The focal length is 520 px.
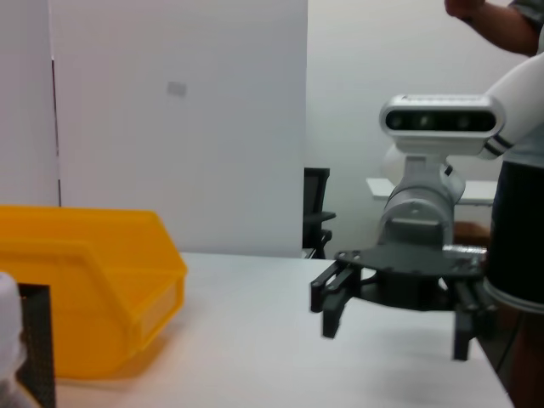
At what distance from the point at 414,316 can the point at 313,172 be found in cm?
130.5

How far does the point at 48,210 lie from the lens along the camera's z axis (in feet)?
1.764

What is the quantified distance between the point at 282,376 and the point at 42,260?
8.53 inches

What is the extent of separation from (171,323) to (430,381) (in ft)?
0.866

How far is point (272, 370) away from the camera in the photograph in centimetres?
45.2

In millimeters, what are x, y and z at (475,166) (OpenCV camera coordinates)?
(1072, -207, 2673)

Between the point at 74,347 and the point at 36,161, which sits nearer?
the point at 74,347

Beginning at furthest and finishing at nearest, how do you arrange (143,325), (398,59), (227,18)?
(398,59) > (227,18) > (143,325)

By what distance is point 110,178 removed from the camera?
33.56 inches

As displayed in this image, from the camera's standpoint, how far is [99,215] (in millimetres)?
529

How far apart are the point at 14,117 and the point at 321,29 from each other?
85.40 inches

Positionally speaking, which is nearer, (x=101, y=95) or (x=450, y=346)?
(x=450, y=346)

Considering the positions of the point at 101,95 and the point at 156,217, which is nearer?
the point at 156,217

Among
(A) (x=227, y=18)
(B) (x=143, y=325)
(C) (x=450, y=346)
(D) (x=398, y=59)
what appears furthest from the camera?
(D) (x=398, y=59)

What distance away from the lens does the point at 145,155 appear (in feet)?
2.755

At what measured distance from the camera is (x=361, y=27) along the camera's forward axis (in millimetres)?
2629

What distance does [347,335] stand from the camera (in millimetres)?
523

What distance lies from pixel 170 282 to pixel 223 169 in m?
0.363

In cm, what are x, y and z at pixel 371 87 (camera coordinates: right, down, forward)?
(54.2, -61.4, 266.9)

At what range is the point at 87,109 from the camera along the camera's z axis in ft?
2.747

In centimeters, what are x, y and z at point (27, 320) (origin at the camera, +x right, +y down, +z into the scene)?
(-14.0, 6.7, 30.8)

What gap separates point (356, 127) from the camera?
2.714m

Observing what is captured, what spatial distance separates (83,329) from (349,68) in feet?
8.081
